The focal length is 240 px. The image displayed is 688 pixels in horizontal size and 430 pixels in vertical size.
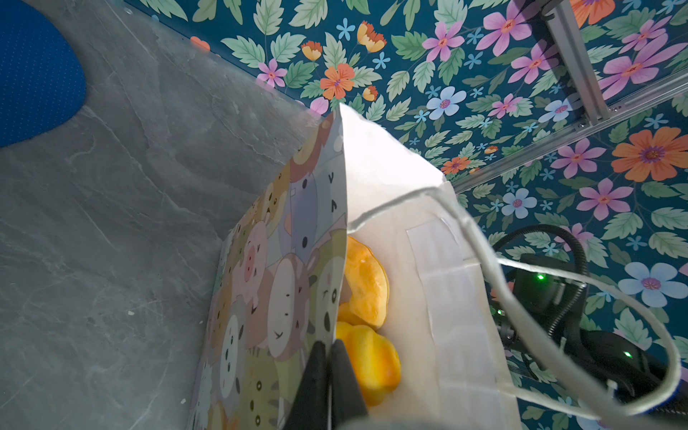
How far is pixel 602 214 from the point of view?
22.97 inches

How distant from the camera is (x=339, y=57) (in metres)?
0.47

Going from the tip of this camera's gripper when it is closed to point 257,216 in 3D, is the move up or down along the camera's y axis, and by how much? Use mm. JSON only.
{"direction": "up", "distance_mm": 51}

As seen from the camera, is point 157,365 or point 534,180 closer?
point 157,365

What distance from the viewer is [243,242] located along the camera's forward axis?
223 millimetres

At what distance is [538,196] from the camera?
690 millimetres

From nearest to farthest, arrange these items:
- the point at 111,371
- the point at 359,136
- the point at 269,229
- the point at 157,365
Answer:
the point at 359,136
the point at 269,229
the point at 111,371
the point at 157,365

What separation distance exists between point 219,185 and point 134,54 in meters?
0.21

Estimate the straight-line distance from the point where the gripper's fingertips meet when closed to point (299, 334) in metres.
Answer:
0.02

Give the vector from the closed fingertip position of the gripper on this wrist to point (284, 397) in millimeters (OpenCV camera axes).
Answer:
(-19, 22, 9)

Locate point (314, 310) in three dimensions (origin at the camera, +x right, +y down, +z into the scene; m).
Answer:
(-0.007, 0.035, 0.096)

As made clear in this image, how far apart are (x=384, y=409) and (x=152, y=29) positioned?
21.49 inches

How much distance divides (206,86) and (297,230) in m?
0.40

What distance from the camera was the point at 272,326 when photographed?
128 millimetres

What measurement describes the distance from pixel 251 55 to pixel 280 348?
0.51 meters

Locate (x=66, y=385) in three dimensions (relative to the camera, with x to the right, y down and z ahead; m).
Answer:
(-0.238, 0.141, 0.214)

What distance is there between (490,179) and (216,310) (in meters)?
0.87

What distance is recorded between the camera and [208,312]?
0.30 meters

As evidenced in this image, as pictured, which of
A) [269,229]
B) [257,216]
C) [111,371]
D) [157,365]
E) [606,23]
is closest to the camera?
[269,229]

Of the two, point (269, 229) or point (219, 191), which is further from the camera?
point (219, 191)

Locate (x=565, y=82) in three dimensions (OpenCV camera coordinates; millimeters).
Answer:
(526, -283, 537)

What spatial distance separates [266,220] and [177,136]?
26.5 cm

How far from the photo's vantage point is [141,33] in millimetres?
367

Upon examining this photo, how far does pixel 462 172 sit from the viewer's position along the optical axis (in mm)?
818

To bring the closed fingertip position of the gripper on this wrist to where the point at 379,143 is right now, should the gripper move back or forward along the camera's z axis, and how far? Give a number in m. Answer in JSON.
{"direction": "forward", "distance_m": 0.050}

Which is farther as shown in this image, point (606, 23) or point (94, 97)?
point (606, 23)

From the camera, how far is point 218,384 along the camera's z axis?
0.19 metres
